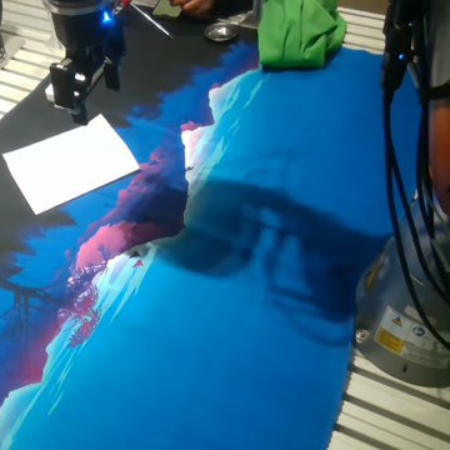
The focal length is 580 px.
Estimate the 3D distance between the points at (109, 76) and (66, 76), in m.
0.134
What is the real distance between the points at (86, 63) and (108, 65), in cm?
8.3
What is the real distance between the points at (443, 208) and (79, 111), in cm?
47.4
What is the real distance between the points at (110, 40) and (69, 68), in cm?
12.5
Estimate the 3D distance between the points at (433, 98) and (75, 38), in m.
0.424
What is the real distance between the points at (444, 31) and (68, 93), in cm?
44.3
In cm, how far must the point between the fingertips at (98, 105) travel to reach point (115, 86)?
4.4
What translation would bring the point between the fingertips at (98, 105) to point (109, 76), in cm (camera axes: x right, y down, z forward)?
1.5, -4.4, 1.0
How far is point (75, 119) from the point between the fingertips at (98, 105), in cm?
5.5
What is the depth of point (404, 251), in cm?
68.7
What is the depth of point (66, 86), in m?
0.731
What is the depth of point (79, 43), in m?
0.719
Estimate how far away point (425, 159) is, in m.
0.532
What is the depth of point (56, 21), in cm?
71.2
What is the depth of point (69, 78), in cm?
72.6
